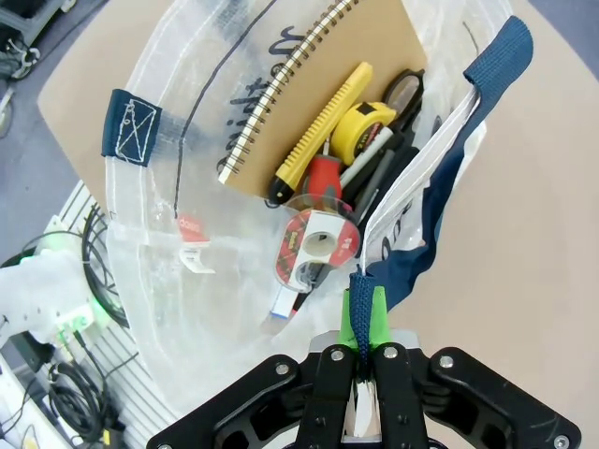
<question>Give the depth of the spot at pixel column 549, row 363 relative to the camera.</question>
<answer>about 32.5 cm</answer>
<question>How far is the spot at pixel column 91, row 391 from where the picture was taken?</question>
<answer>about 50.5 cm</answer>
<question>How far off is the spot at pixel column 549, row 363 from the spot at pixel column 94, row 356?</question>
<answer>about 71.6 cm</answer>
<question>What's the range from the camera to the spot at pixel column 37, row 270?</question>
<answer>about 43.5 cm</answer>
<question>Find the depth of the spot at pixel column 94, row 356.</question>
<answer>about 52.0 cm</answer>
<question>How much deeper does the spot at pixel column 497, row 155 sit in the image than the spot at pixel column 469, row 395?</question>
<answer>about 25.8 cm</answer>
